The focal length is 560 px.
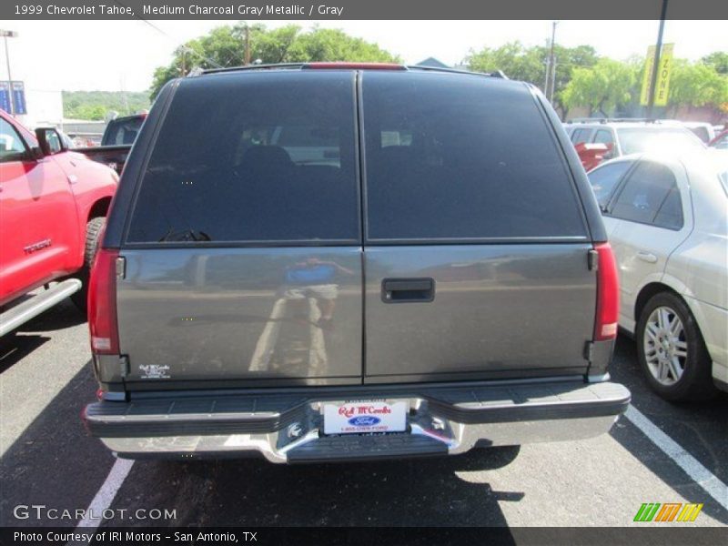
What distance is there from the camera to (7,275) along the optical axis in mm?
3943

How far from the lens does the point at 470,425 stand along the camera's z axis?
2303mm

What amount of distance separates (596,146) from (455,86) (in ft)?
27.7

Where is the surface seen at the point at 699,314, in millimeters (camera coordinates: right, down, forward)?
(2050, 253, 3406)

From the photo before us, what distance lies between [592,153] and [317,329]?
30.4 feet

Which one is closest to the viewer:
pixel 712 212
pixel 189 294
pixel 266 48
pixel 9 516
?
pixel 189 294

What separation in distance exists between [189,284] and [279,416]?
640 mm

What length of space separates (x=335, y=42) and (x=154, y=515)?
51324mm

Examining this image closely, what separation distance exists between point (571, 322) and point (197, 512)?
6.59 feet

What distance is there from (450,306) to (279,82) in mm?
1295

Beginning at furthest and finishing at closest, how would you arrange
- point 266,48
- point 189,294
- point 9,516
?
point 266,48 > point 9,516 > point 189,294

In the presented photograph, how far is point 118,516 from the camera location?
2727 millimetres

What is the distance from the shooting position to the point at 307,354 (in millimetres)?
2314

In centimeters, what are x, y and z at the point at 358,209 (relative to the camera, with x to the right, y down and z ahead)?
(-2, -26, 233)

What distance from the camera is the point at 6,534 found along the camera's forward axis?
2631 millimetres

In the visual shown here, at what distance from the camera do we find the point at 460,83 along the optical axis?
105 inches

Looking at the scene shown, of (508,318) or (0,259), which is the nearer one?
(508,318)

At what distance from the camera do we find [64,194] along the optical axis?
4.72 metres

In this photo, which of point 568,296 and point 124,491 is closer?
point 568,296

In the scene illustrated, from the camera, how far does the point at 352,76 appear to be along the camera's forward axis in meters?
2.64

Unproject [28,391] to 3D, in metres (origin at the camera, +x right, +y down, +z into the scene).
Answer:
(-2.42, 0.86, 4.03)

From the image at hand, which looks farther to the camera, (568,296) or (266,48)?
(266,48)

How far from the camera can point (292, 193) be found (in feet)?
7.78
